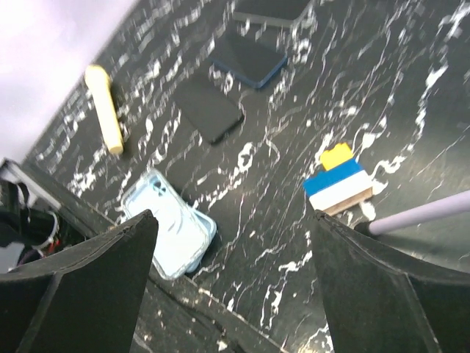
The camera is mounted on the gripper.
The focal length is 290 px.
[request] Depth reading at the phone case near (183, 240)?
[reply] 37.9 centimeters
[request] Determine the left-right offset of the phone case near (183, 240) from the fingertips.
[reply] left by 6.6 centimeters
